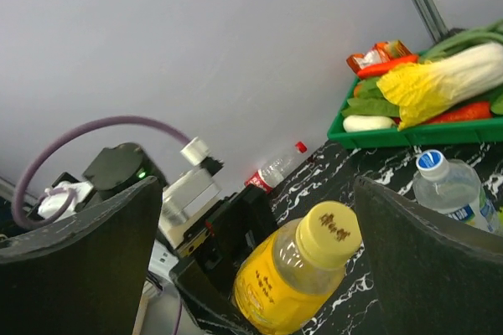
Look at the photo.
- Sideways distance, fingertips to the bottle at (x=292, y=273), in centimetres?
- 2.0 cm right
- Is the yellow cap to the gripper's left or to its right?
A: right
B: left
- A
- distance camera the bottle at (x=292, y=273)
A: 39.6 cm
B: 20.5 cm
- B
